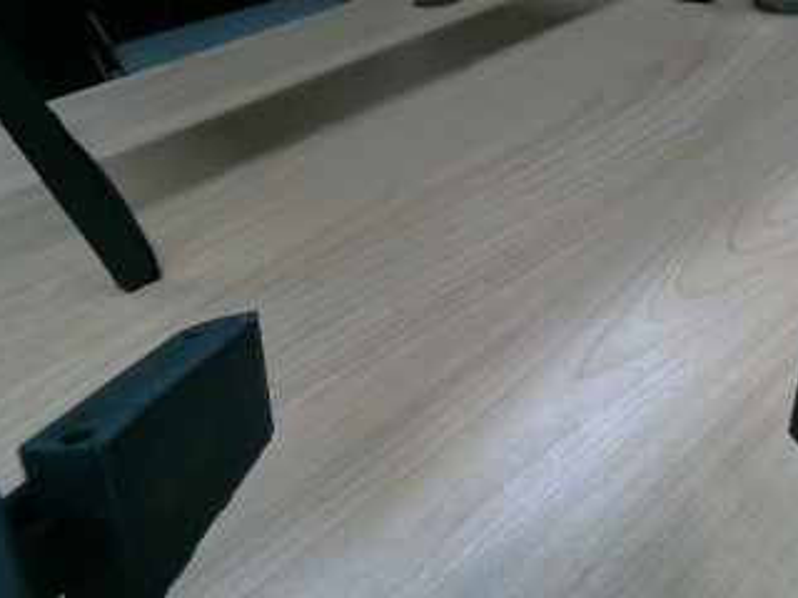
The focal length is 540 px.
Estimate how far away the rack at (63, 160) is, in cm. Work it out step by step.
Physical span ≈ 1.6 cm
Edges: (27, 158), (65, 130)
Span in the image = √((65 − 27)² + (158 − 130)²) = 47 px
Distance from the camera = focal length × physical span ÷ span in the image = 540 × 1.6 ÷ 47 = 18.4 cm
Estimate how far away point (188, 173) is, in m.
0.305
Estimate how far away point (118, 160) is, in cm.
32.1
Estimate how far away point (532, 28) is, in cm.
44.3
